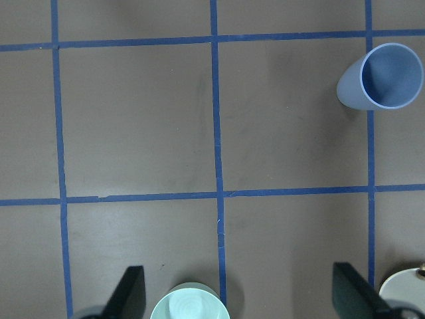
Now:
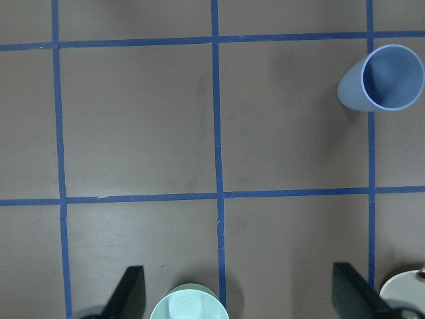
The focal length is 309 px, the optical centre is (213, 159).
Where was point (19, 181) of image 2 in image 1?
[19, 181]
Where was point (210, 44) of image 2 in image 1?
[209, 43]
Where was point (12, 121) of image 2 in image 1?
[12, 121]
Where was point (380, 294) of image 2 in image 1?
[380, 294]
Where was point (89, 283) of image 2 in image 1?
[90, 282]
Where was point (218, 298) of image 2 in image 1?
[218, 296]
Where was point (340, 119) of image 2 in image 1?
[339, 118]
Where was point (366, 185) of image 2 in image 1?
[366, 184]
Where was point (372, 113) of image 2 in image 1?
[372, 112]
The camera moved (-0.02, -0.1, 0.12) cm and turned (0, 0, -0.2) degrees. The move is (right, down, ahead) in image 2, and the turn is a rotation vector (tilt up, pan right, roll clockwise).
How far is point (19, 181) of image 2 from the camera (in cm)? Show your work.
Match in image 1: (19, 181)
Lens distortion: small
Corrected for the turn = (19, 181) rotated by (0, 0, 0.2) degrees = (19, 180)
Disparity in y = 180 − 181 = -1 px, too small to triangulate
Depth by eye ≈ 48.1 cm
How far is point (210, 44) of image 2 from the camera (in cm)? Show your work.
Match in image 1: (209, 43)
Lens distortion: small
Corrected for the turn = (209, 43) rotated by (0, 0, 0.2) degrees = (209, 43)
Disparity in x = 209 − 210 = -1 px, too small to triangulate
Depth by eye ≈ 46.9 cm
